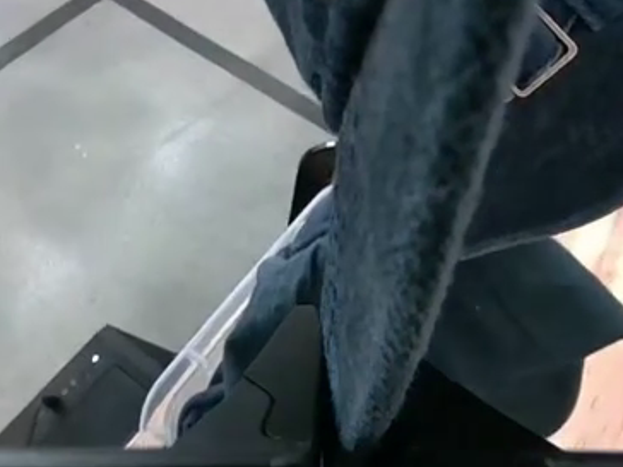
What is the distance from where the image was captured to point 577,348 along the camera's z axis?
0.813 feet

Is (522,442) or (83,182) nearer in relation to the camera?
(522,442)

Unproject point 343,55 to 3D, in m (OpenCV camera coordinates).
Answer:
(0.004, -0.024, 0.076)

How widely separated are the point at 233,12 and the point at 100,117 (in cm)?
59.1

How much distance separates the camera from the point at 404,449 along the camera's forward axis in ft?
0.212

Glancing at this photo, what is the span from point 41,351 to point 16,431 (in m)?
0.603

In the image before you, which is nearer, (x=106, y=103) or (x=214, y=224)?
(x=214, y=224)

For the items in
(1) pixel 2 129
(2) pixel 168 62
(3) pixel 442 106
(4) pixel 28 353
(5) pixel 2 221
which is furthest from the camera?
(2) pixel 168 62

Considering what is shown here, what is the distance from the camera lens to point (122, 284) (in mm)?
1316

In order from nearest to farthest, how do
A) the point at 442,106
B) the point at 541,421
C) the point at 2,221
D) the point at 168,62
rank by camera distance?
1. the point at 442,106
2. the point at 541,421
3. the point at 2,221
4. the point at 168,62

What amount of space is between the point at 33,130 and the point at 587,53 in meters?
1.657

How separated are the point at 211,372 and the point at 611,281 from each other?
36.8cm

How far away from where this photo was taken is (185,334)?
4.182 feet

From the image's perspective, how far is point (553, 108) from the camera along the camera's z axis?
0.098m

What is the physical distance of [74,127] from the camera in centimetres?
153.0

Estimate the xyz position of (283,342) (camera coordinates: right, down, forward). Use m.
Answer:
(-0.004, 0.017, 0.086)

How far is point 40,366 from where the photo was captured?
1203 millimetres

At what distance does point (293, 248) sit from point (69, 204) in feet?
4.350

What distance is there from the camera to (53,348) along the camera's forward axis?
1226 mm

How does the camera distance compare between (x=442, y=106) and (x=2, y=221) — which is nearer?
(x=442, y=106)

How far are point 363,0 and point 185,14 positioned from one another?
1.907m

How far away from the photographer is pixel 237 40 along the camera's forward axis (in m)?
1.764

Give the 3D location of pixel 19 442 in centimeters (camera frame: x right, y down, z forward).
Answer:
(-36.1, 25.8, 66.0)
